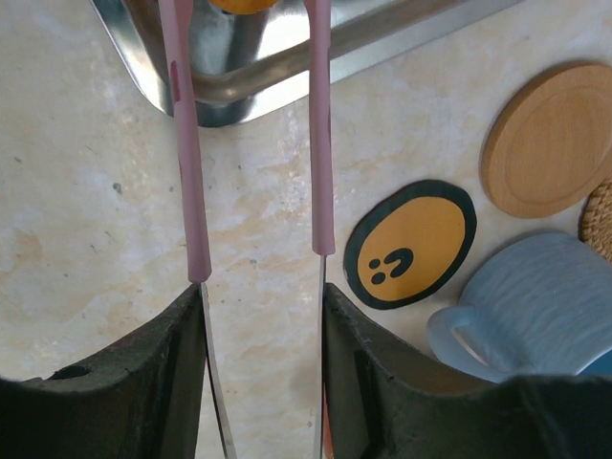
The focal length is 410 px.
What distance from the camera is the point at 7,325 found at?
21.7 centimetres

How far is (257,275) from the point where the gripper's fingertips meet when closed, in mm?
96

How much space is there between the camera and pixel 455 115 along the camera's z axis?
0.224m

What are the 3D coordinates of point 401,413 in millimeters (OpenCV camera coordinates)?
(14, 27, 60)

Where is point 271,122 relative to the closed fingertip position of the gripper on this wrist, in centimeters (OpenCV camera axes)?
(-0.3, -7.3, 5.2)

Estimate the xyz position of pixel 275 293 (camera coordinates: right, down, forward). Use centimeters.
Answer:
(-1.9, 3.9, 25.2)

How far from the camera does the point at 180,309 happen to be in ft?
0.360

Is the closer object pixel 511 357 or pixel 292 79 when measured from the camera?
pixel 292 79

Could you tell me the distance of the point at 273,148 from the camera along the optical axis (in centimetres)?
20.7

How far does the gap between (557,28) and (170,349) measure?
23.6cm

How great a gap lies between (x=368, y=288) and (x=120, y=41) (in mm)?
192

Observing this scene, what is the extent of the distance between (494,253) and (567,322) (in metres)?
0.064

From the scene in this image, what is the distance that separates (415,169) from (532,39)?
0.084 m

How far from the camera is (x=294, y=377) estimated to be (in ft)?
0.965

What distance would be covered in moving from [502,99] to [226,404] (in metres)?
0.260

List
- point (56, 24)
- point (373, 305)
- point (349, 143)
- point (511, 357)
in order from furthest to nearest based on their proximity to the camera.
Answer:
point (373, 305)
point (511, 357)
point (349, 143)
point (56, 24)

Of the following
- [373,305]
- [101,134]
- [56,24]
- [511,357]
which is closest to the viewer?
[56,24]

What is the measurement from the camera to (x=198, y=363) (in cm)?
11.8

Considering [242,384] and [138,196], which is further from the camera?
[242,384]

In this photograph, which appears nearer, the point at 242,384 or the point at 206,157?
the point at 206,157

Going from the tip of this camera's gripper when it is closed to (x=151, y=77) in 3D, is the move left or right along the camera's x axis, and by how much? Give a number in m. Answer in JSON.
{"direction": "left", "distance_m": 0.050}

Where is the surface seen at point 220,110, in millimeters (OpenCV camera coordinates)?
(-38, -53, 181)

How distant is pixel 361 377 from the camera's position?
0.278 ft

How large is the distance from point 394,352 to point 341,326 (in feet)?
0.073

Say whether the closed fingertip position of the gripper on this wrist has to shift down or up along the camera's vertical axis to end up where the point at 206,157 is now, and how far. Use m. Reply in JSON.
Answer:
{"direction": "up", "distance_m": 0.057}

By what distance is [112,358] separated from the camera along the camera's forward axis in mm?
78

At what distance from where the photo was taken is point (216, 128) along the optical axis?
0.195 metres
